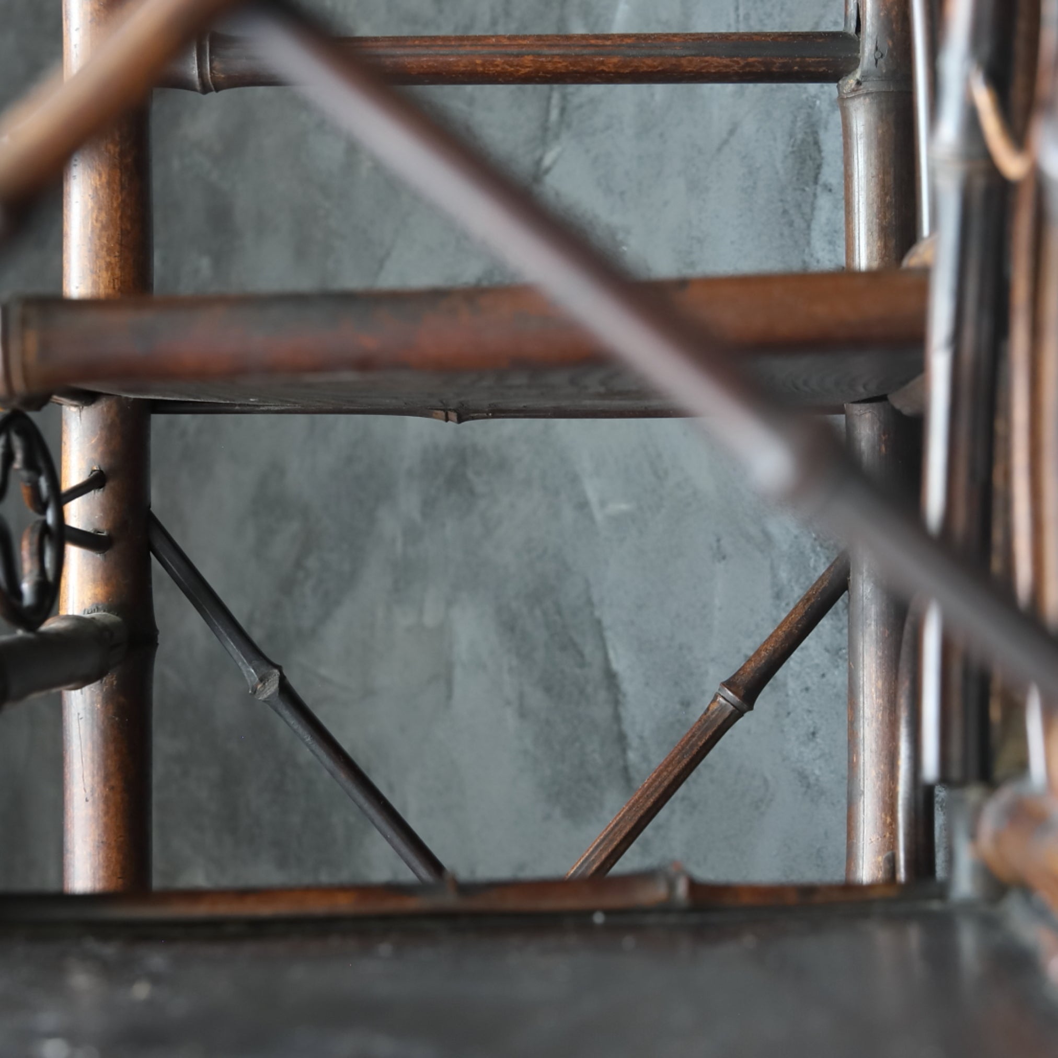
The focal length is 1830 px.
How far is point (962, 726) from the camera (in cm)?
45.6
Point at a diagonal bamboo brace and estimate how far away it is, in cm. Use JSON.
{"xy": [712, 723], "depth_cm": 71.1}
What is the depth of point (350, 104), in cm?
41.9
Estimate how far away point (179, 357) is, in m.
0.47
